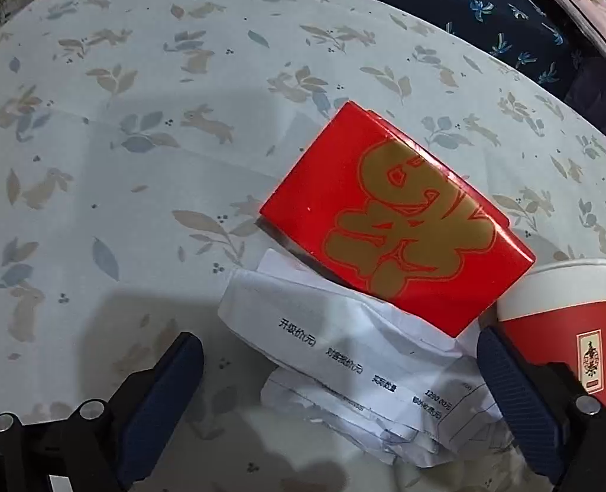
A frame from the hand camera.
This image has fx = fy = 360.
What distance separates the point at [472, 2] from the point at [420, 451]? Use m.

Estimated: 0.508 m.

Give the pixel coordinates of a red box.

[395, 217]

Estimate how far from the lens the table at [41, 176] is. Use m.

Its depth is about 0.134 m.

